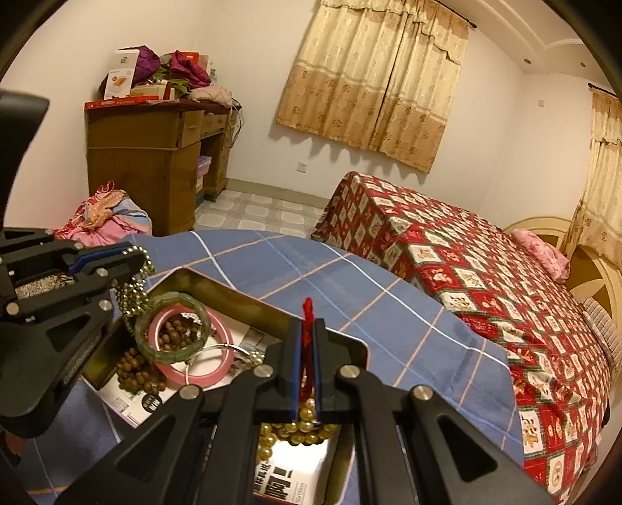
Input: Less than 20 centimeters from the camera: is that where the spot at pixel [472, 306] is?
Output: No
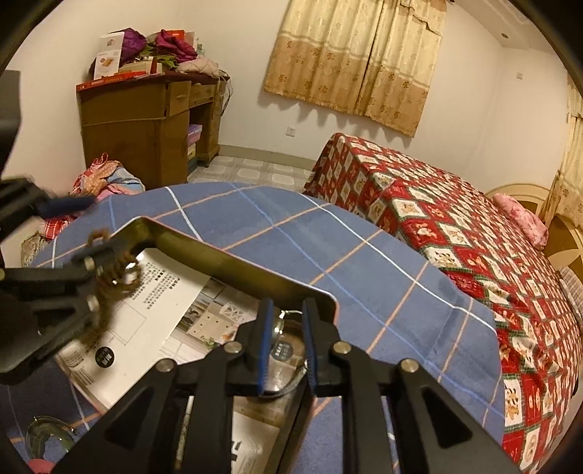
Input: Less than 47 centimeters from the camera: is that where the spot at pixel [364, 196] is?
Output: No
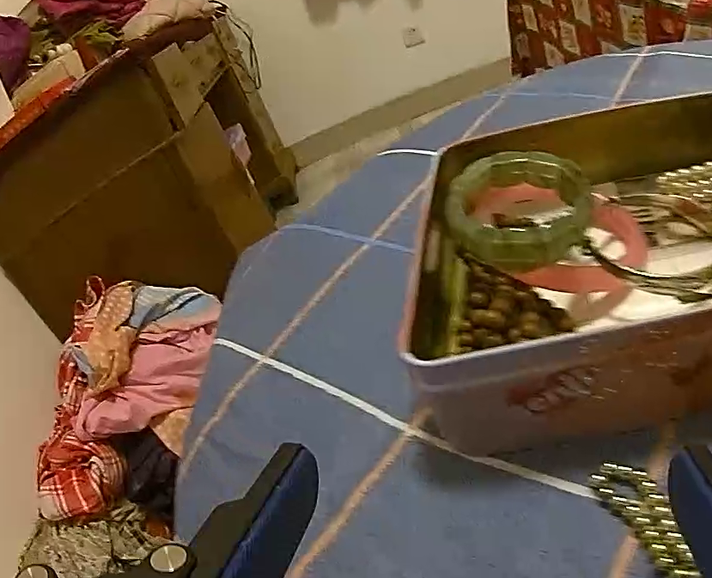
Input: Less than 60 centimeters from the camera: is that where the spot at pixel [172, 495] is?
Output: No
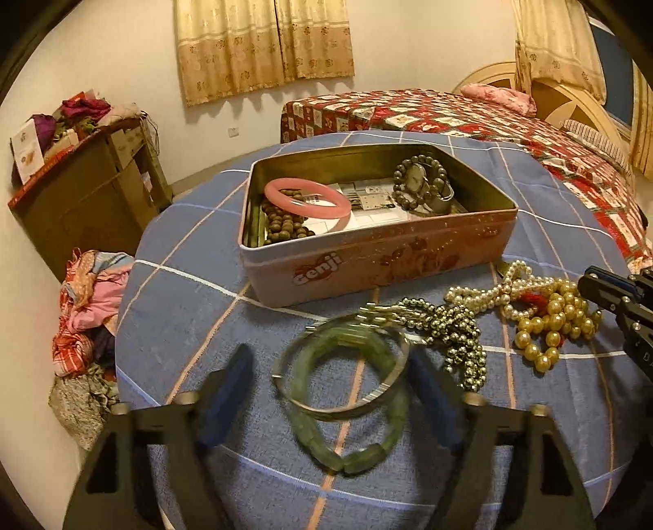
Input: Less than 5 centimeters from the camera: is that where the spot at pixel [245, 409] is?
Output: No
